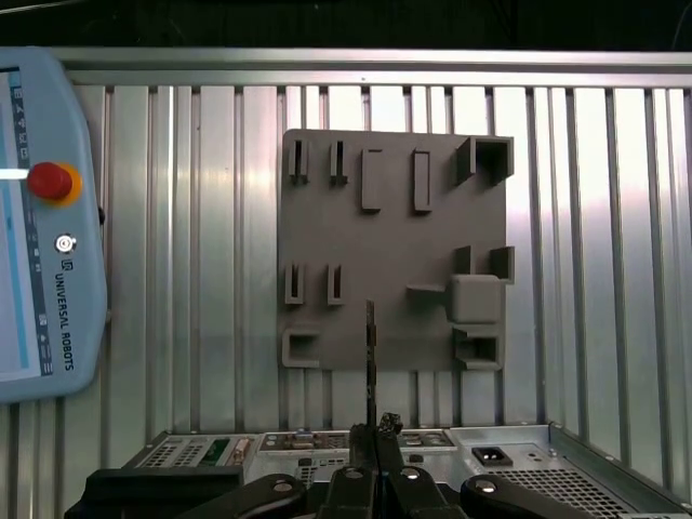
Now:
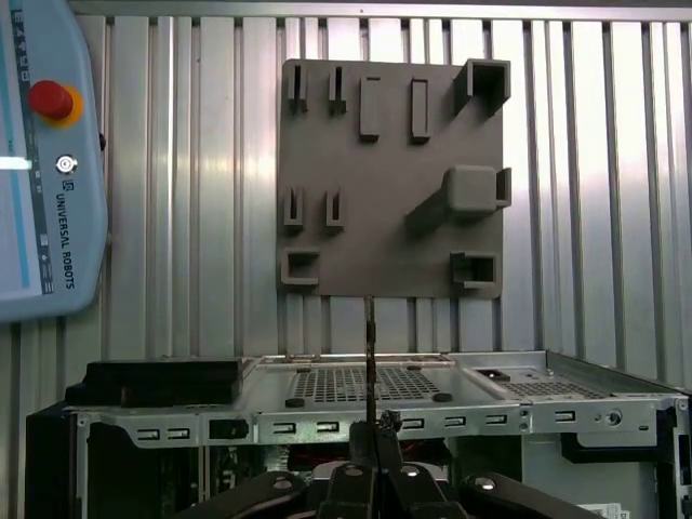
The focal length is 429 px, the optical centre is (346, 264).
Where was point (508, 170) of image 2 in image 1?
[511, 248]
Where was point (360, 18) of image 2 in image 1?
[362, 86]
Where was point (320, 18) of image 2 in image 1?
[321, 86]
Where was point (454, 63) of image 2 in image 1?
[456, 131]
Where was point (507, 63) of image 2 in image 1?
[510, 139]
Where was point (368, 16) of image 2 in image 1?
[369, 84]
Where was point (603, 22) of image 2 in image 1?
[606, 88]
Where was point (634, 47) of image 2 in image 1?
[637, 113]
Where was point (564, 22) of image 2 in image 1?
[567, 88]
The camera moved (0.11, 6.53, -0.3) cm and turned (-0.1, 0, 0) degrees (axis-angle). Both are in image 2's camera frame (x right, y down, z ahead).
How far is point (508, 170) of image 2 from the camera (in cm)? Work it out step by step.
Match in image 1: (511, 248)
Lens distortion: small
With the camera's turn undone = (511, 248) rotated by (0.1, 0, 0) degrees = (511, 247)
Disparity in y = 247 - 170 = 77 px
Pixels from centre = 247 - 264 = -17 px
Depth = (focal length * move down - pixels from centre * move ahead) / disparity = (429 * 6.53 - (-17) * (-0.3)) / 77 = (2801.37 - 5.1) / 77 = 2796.27 / 77 = 36.3 cm
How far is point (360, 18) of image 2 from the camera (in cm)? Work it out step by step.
Match in image 1: (362, 86)
Lens distortion: small
With the camera's turn undone = (362, 86) rotated by (0.1, 0, 0) degrees = (362, 85)
Disparity in y = 85 - 18 = 67 px
Pixels from centre = 85 - 264 = -179 px
Depth = (focal length * move down - pixels from centre * move ahead) / disparity = (429 * 6.53 - (-179) * (-0.3)) / 67 = (2801.37 - 53.7) / 67 = 2747.67 / 67 = 41.0 cm
